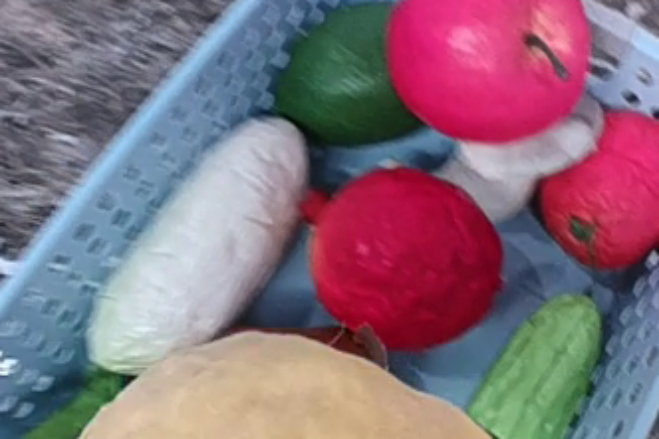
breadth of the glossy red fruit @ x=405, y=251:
73 mm
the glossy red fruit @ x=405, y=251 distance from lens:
238 mm
